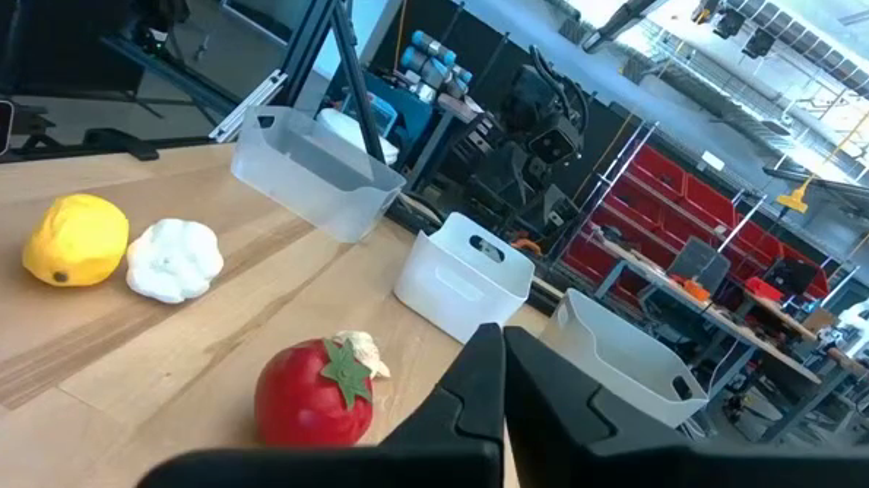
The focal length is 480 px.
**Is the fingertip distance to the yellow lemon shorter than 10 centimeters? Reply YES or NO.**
NO

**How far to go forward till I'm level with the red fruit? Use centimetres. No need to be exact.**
12

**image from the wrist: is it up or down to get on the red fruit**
down

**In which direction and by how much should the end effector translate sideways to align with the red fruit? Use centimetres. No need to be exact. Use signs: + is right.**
-9

